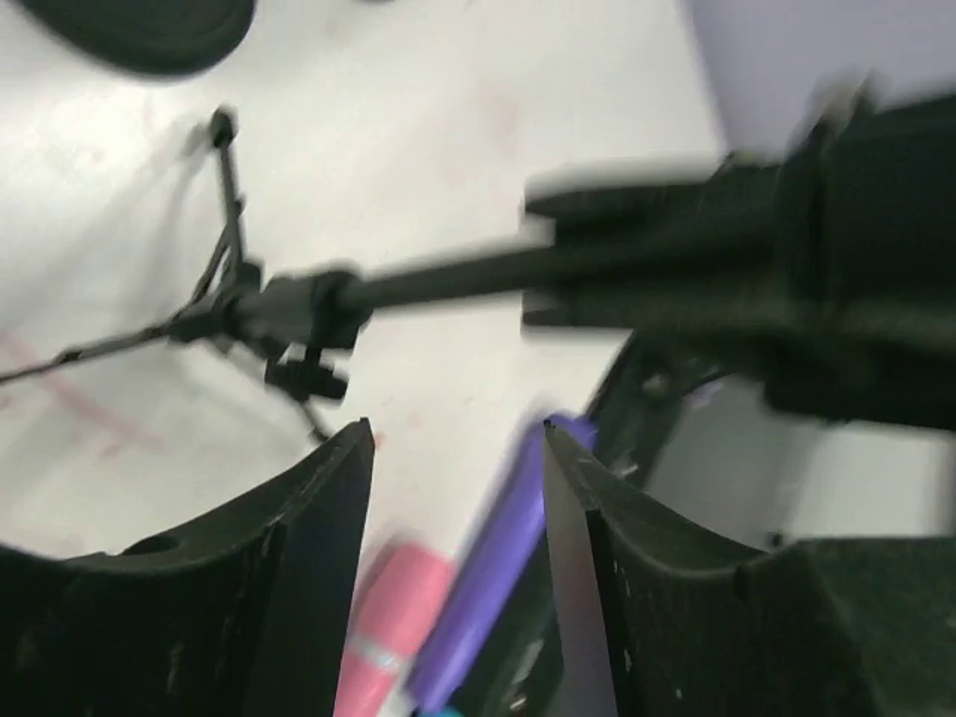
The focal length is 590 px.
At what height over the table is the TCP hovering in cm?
about 19.5 cm
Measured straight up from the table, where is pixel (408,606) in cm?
about 3.7 cm
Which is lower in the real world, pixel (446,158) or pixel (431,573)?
pixel (446,158)
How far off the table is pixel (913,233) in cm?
about 28.9 cm
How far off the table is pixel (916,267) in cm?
about 29.0 cm
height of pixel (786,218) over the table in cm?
about 27.6 cm
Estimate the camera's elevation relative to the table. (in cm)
about 30.0 cm
